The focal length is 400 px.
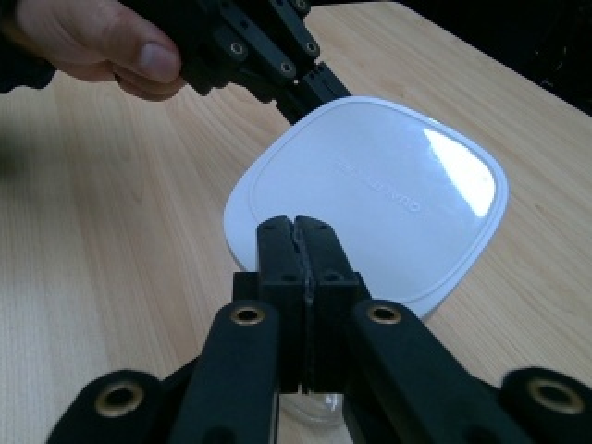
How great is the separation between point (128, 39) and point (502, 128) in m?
0.383

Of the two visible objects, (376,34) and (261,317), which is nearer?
(261,317)

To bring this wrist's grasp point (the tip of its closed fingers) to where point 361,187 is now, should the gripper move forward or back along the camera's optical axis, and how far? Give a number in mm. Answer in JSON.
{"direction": "forward", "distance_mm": 19}

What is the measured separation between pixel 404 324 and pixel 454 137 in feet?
0.286

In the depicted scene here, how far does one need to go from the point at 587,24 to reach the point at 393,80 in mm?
1625

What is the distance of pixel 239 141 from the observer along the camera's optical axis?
34.7 centimetres

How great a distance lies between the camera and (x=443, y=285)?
0.109 m

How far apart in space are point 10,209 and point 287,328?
265mm

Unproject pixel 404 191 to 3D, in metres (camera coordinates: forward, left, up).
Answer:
(0.129, -0.033, 0.009)

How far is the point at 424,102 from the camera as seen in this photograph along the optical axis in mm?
440

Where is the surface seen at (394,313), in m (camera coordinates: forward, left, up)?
(0.072, -0.017, -0.016)

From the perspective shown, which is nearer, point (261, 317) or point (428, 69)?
point (261, 317)

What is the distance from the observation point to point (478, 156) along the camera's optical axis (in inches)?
5.11

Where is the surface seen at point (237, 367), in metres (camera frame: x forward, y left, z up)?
(0.058, 0.009, -0.021)

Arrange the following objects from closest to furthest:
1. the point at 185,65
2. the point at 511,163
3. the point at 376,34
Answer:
the point at 185,65, the point at 511,163, the point at 376,34

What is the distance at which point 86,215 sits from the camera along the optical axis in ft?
0.871

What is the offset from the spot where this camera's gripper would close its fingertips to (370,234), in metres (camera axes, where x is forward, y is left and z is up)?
(0.010, -0.024, 0.003)

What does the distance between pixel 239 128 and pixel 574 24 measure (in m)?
1.822

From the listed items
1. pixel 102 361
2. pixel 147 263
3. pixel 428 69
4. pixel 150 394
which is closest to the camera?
pixel 150 394

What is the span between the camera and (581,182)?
1.246ft

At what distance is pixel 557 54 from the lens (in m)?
1.679

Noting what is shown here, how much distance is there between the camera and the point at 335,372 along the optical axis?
3.16 inches

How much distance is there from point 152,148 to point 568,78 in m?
1.920

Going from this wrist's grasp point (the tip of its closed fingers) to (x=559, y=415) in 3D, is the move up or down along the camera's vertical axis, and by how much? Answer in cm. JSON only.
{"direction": "down", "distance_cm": 1.8}

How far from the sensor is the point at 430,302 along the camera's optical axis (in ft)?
0.349

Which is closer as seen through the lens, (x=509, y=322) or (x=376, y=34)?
(x=509, y=322)

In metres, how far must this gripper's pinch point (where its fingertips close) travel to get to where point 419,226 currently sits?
0.039
